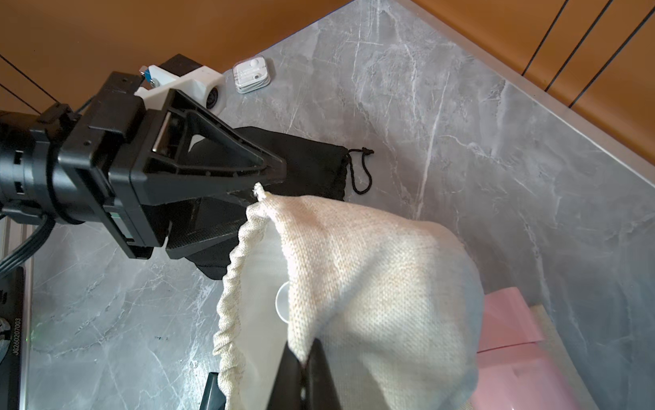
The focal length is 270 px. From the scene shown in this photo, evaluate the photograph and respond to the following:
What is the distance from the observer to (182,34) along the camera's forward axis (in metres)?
0.440

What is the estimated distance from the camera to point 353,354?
0.313ft

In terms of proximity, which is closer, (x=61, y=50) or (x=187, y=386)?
(x=187, y=386)

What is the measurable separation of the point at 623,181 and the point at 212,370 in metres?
0.473

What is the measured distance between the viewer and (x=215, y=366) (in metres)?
0.277

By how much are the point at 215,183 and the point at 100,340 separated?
0.310 m

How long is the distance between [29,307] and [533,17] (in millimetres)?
750

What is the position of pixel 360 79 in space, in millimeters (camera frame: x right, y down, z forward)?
(49, -183, 424)

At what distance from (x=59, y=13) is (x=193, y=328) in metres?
0.447

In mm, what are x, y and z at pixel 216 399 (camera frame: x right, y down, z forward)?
(-97, 156, 227)

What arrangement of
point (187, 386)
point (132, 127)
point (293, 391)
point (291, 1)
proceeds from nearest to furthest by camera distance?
point (293, 391) → point (132, 127) → point (187, 386) → point (291, 1)

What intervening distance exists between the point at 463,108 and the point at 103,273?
0.525 meters

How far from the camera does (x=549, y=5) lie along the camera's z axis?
34.6 cm

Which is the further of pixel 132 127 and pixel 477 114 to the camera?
pixel 477 114

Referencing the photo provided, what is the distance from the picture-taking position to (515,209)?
314 mm

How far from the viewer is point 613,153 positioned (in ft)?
1.084

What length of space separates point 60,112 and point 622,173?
0.501m

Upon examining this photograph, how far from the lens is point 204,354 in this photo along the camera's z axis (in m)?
0.282

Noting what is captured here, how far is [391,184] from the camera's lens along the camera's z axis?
1.122ft

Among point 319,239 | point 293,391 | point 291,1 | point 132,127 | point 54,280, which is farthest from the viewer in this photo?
point 291,1

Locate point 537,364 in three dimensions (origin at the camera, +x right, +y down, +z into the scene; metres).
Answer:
(0.144, 0.103, 0.202)

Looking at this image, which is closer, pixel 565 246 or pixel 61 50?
pixel 565 246

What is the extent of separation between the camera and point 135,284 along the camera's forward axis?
0.323m
